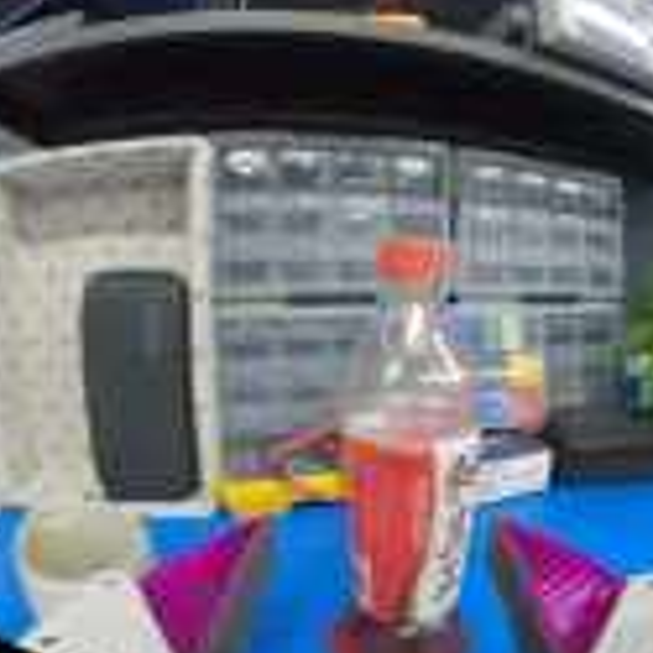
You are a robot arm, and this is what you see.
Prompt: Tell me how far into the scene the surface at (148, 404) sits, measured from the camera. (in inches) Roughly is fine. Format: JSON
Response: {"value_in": 15}

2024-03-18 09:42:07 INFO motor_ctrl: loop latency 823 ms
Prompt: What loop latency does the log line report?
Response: The log line reports a loop latency of 823 ms.

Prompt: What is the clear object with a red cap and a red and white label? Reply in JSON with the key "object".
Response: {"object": "plastic bottle"}

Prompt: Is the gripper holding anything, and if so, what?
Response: No, the gripper's fingers are open and it isn't holding anything.

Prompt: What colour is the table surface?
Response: The table surface is blue.

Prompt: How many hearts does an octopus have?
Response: Three hearts

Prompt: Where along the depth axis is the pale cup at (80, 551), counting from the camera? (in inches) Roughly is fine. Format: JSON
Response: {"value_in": 8}

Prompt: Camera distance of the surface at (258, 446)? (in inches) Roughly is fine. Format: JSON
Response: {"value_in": 20}

